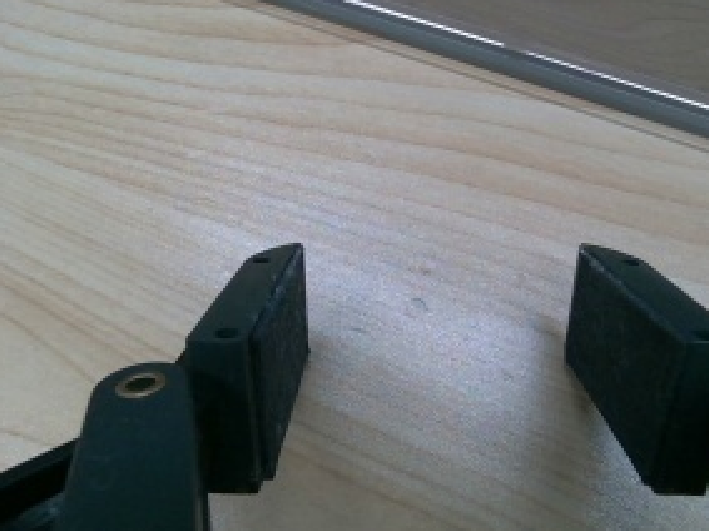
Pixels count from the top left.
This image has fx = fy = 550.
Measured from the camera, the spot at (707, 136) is thirteen centimetres away.
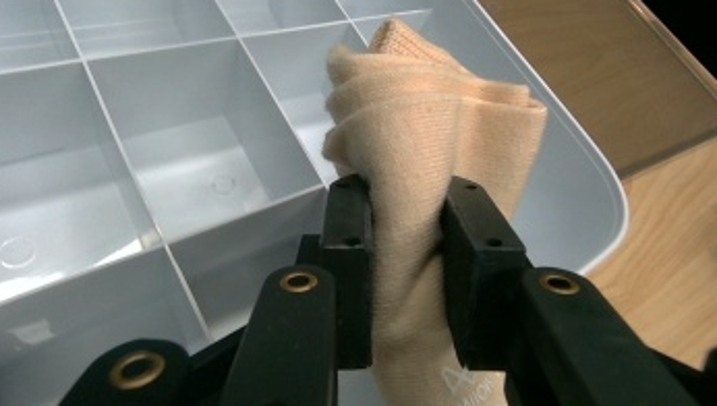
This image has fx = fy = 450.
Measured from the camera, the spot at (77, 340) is seventeen centimetres away.
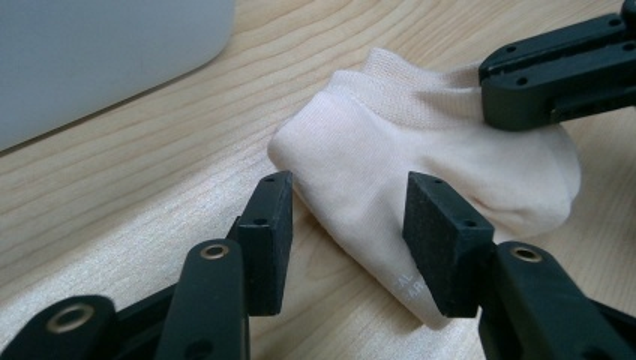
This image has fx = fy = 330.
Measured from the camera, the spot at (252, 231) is seven centimetres away.
